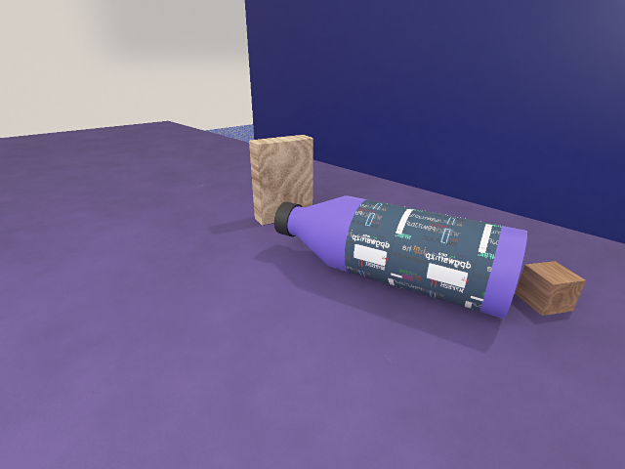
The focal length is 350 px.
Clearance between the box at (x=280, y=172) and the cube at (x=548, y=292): 21.8 centimeters
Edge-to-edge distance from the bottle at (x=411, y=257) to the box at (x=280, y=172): 4.8 centimeters
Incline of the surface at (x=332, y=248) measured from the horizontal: 90°
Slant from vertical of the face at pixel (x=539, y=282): 1°
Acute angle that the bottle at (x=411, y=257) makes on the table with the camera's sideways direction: 30°
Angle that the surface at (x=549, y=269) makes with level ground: 0°
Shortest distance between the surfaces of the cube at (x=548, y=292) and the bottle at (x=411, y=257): 0.6 centimeters
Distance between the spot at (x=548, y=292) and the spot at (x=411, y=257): 9.6 centimeters
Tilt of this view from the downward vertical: 64°
